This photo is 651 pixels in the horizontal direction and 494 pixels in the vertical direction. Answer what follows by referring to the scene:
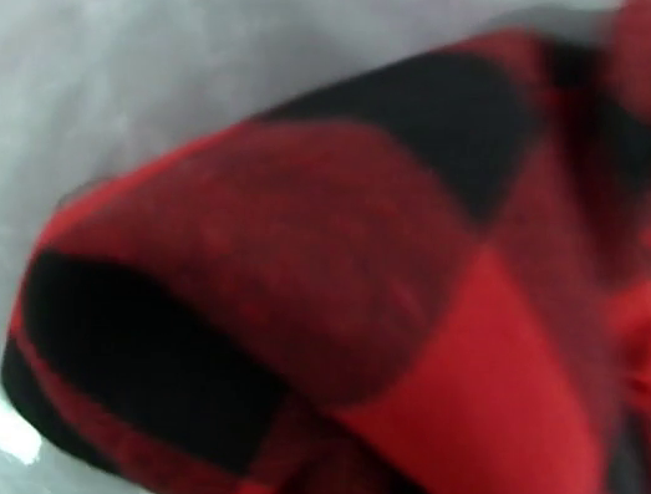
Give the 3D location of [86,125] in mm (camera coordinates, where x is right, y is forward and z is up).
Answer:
(-42, 83, 21)

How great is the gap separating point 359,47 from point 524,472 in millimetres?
82

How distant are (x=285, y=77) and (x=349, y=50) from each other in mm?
14

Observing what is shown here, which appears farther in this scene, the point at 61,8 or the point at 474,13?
the point at 474,13

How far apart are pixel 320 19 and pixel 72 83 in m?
0.049

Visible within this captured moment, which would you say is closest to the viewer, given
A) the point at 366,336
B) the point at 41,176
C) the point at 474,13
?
the point at 366,336

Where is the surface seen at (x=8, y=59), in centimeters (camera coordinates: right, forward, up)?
(-5.8, 7.6, 3.3)

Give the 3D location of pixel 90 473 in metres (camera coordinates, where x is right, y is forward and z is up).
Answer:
(-0.049, 0.091, -0.046)

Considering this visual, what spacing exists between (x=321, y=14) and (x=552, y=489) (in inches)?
3.62

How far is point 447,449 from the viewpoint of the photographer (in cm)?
6.3

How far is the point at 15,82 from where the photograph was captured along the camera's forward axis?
77mm

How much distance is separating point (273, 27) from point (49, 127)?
45mm

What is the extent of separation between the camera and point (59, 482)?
0.089m

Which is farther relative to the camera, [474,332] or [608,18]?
[608,18]

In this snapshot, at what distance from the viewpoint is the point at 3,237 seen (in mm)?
80

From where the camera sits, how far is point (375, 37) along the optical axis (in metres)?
0.100

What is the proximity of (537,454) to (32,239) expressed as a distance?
8.8cm

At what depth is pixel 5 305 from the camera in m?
0.082

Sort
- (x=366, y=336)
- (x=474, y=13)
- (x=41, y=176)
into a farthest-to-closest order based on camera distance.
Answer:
(x=474, y=13)
(x=41, y=176)
(x=366, y=336)

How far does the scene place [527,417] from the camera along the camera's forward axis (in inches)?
2.45

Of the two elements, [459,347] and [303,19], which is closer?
[459,347]

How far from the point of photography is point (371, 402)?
0.062 meters

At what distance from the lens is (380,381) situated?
0.061 m
